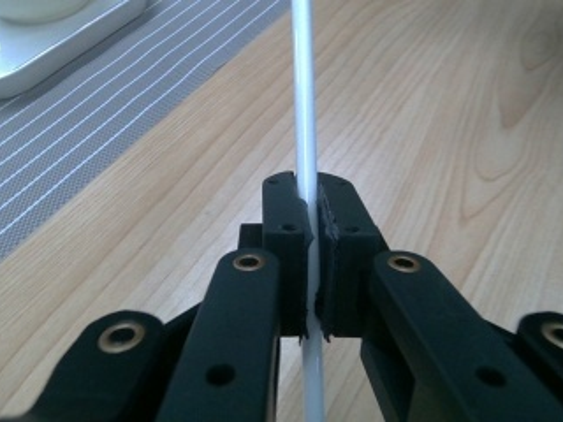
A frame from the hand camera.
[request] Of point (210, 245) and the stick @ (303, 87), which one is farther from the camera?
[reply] Point (210, 245) is further.
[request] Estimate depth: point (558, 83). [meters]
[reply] It's 0.230 meters away.
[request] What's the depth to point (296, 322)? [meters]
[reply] 0.085 meters from the camera.
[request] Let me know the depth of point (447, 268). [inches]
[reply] Approximately 6.7 inches.
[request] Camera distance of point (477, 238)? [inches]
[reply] About 7.0 inches from the camera.
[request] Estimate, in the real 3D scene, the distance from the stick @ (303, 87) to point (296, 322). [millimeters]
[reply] Roughly 59 millimeters in a straight line.
